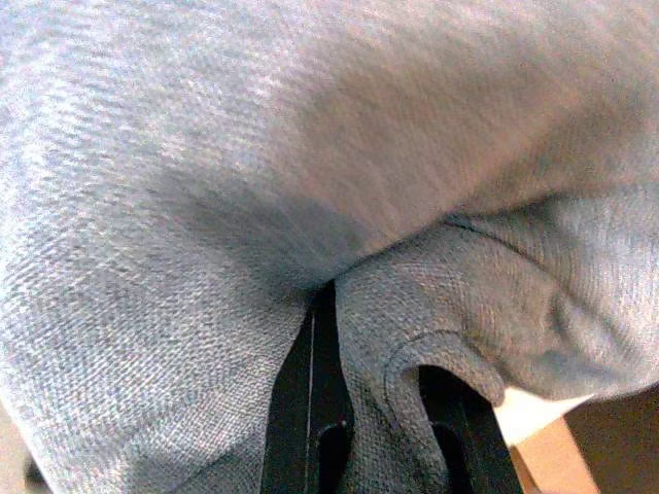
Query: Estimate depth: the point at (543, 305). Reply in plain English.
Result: From the viewpoint of this photo, the point at (543, 305) is 82 millimeters away.
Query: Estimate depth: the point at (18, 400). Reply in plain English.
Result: From the viewpoint of this photo, the point at (18, 400) is 75 millimeters away.
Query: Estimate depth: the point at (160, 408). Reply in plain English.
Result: From the viewpoint of this photo, the point at (160, 408) is 79 millimeters away.
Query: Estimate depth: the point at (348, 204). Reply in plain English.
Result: From the viewpoint of this photo, the point at (348, 204) is 68 millimeters away.
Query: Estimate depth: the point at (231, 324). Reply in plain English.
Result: From the viewpoint of this photo, the point at (231, 324) is 80 millimeters away.
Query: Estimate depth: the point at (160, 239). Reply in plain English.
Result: From the viewpoint of this photo, the point at (160, 239) is 67 millimeters away.
